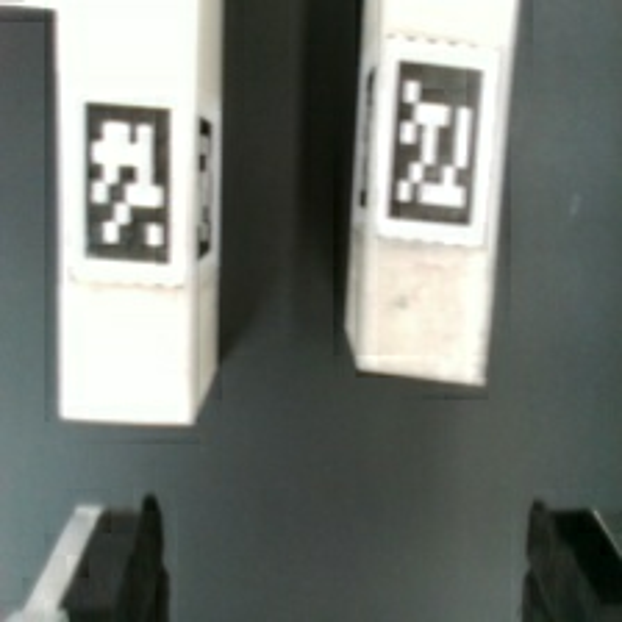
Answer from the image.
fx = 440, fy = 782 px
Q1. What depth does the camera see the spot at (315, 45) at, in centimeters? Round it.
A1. around 13 centimeters

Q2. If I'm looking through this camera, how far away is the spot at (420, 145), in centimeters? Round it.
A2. around 10 centimeters

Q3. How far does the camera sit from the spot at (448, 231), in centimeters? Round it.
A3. around 10 centimeters

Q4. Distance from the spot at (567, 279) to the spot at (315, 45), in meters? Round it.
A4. around 0.09 meters

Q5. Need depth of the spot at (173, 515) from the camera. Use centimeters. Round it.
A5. around 14 centimeters

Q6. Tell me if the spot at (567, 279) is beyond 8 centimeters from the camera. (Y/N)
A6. Y

